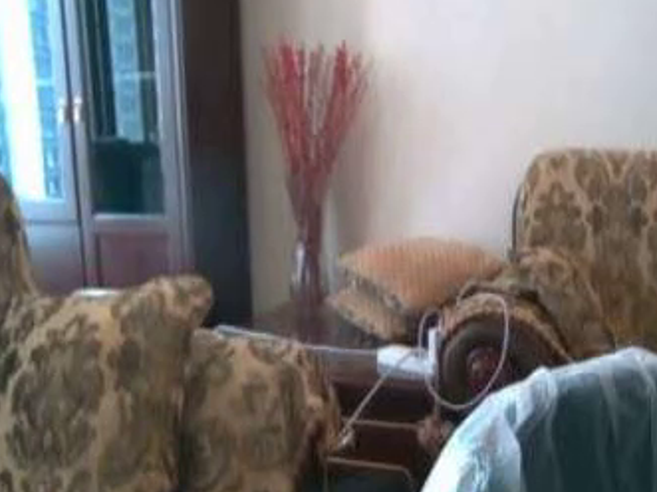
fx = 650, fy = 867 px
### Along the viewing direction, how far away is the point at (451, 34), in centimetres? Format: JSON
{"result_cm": 245.0}

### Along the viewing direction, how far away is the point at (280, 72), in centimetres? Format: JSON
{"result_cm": 247.2}

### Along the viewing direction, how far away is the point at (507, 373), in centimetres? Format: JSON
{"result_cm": 147.5}

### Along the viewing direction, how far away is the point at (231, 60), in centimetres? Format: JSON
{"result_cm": 272.1}

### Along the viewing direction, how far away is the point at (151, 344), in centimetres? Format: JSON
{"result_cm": 118.1}

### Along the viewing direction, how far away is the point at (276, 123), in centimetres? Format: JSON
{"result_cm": 251.5}

